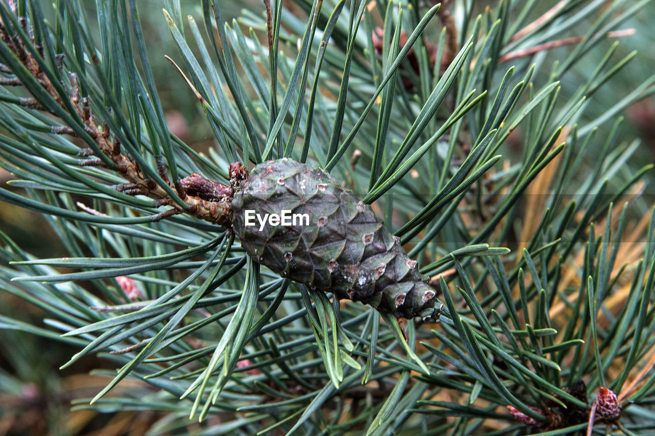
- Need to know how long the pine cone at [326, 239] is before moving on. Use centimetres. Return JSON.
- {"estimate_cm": 4.8}
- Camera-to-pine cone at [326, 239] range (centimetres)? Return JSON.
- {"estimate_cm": 14.6}
